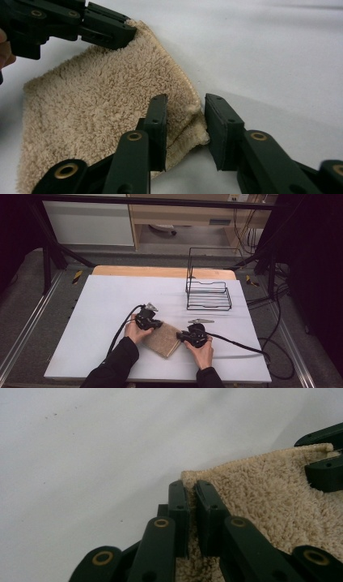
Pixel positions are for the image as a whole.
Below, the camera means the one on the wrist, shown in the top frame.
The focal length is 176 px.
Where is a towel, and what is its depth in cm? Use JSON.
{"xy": [97, 100], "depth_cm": 12.4}
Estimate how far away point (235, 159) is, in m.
0.073
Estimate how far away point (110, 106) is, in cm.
11.6
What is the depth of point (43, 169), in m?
0.101
